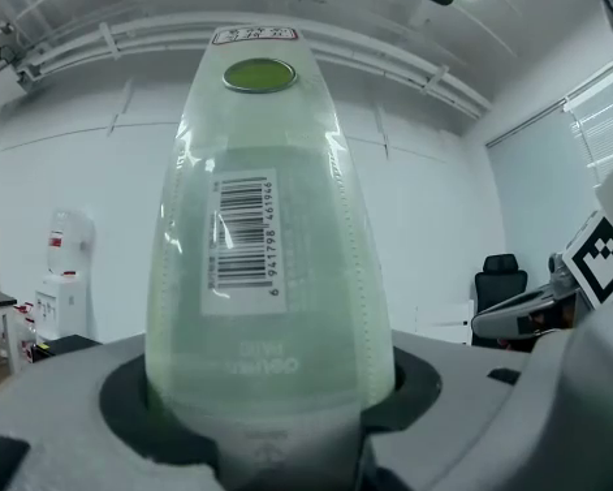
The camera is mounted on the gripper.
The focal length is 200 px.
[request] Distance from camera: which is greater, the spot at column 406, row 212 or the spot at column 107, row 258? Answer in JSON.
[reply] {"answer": "spot at column 406, row 212"}
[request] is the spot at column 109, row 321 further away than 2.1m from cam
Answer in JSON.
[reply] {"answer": false}
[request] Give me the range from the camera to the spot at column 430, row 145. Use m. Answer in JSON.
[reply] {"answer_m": 1.974}
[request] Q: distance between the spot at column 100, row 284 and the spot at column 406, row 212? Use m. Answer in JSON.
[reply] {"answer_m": 2.511}
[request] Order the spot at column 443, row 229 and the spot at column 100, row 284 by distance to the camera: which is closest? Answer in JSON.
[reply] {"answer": "spot at column 100, row 284"}
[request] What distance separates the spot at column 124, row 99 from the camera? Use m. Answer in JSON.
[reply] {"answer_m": 1.042}
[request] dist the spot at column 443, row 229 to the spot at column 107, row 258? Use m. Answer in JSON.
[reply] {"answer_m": 2.895}
